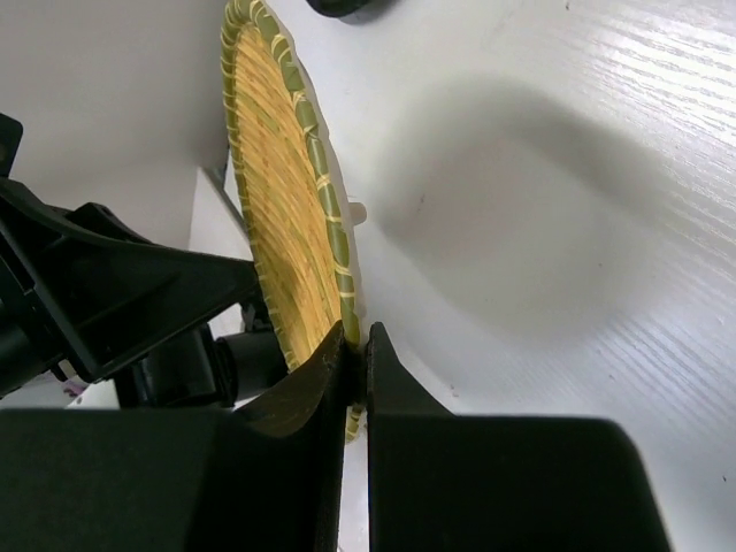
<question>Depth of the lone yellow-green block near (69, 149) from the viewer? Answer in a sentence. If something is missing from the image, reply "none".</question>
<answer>none</answer>
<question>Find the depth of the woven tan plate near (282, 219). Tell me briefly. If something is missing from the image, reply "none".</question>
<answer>0.214 meters, roughly.</answer>
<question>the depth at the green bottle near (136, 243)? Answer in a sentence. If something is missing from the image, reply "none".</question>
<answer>none</answer>
